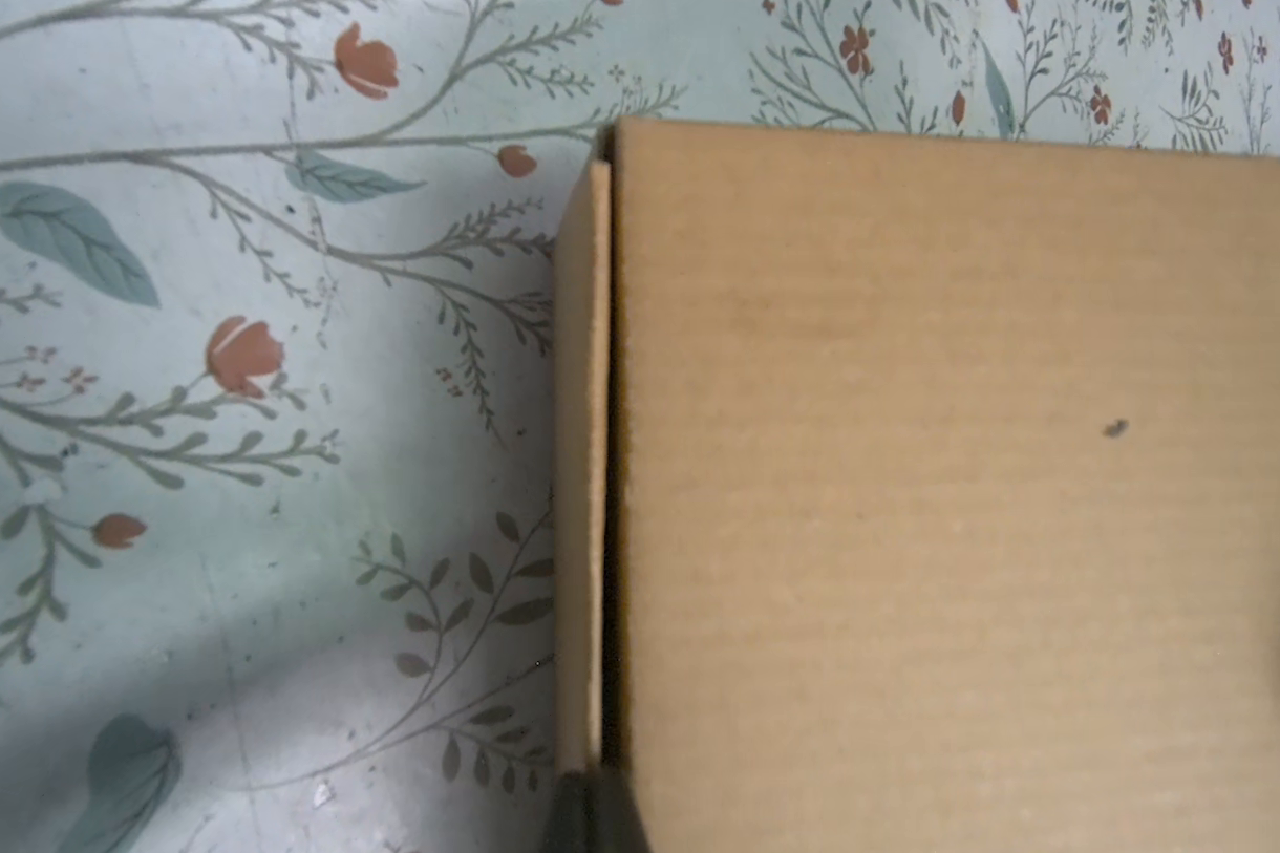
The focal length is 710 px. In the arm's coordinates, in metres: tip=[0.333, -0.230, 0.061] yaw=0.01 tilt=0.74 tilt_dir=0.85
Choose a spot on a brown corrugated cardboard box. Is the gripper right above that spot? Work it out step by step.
Brown corrugated cardboard box: at (1003, 428)
Where the gripper would land: (464, 708)
Offset right in the picture: about 0.055 m
Offset up in the picture: about 0.047 m
Picture right, in the arm's axes = (cos(yaw), sin(yaw)) = (cos(0.01), sin(0.01)) = (1.000, 0.010)
Picture up, in the arm's axes = (-sin(yaw), cos(yaw)) = (-0.010, 1.000)
Move = offset right * picture right + offset up * picture up = 0.055 * (1.000, 0.010) + 0.047 * (-0.010, 1.000) = (0.055, 0.048) m
Goal = tip + move = (0.333, -0.230) + (0.055, 0.048) = (0.388, -0.182) m
Length of the move = sqrt(0.055^2 + 0.048^2) = 0.073 m
Lined up (within 0.02 m)? 0.073 >= 0.02, so no
